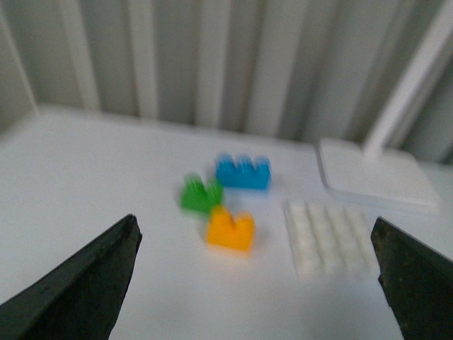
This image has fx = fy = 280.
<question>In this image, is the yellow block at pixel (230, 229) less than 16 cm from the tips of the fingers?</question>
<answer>No</answer>
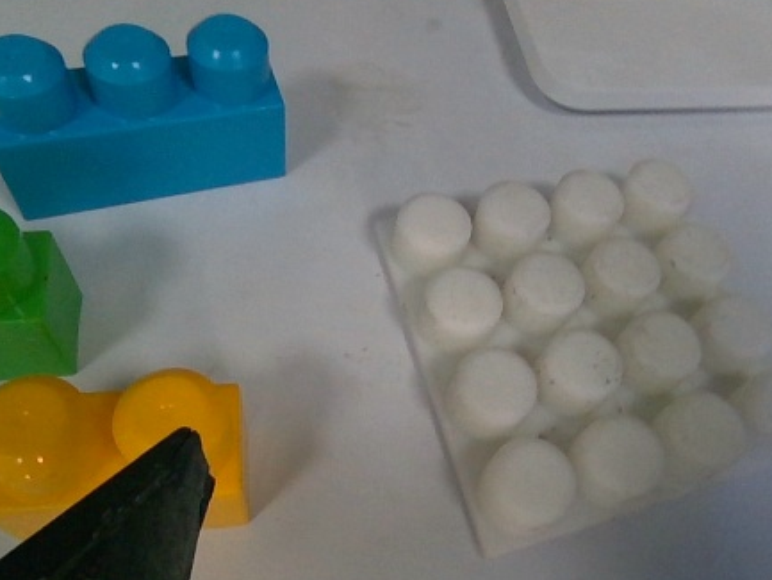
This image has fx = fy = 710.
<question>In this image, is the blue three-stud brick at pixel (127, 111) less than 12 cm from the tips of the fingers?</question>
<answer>No</answer>
